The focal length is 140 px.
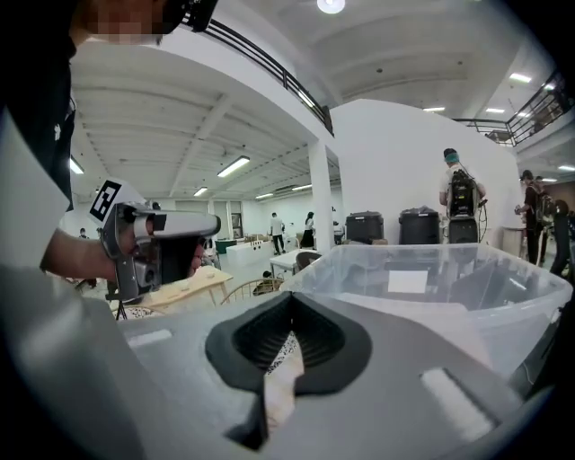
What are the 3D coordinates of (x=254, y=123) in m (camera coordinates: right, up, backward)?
(-0.567, 1.643, -1.822)

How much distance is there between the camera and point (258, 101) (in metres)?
1.146

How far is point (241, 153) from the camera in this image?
2.662 metres

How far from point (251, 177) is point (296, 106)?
2644 millimetres

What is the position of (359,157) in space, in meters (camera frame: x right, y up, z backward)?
(1.432, 1.415, -2.436)

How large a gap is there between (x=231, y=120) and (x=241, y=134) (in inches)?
15.10

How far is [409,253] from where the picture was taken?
40.3 centimetres

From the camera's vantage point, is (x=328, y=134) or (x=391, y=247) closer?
(x=391, y=247)

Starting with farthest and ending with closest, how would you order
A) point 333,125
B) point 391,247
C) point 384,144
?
point 333,125, point 384,144, point 391,247

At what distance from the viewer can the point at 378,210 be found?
91.99 inches

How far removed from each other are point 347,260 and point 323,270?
183 millimetres

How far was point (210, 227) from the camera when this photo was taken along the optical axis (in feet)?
0.476

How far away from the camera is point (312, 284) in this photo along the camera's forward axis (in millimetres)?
357

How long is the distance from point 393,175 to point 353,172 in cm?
80.6

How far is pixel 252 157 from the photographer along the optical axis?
295.7cm

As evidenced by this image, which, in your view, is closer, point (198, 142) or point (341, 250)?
point (341, 250)

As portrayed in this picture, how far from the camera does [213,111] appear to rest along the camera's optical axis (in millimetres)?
1269
